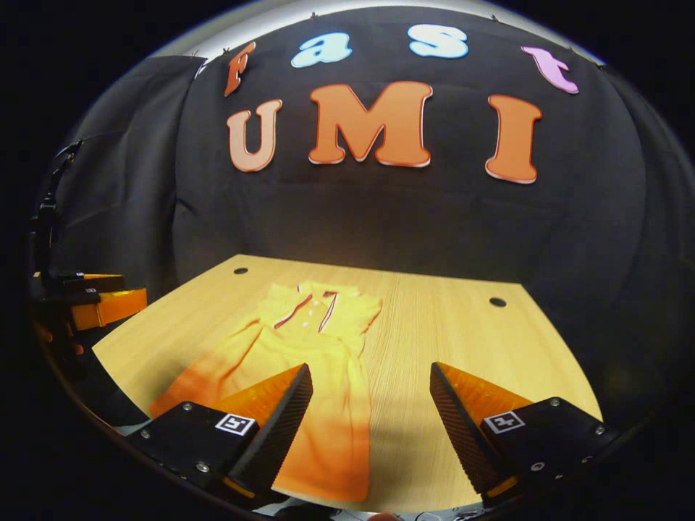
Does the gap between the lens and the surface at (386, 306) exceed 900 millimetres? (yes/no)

No.

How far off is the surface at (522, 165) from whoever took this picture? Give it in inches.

18.5

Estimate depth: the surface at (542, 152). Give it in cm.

42.0

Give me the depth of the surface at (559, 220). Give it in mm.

481

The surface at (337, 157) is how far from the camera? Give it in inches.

25.5

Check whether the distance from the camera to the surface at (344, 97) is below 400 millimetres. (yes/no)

No.

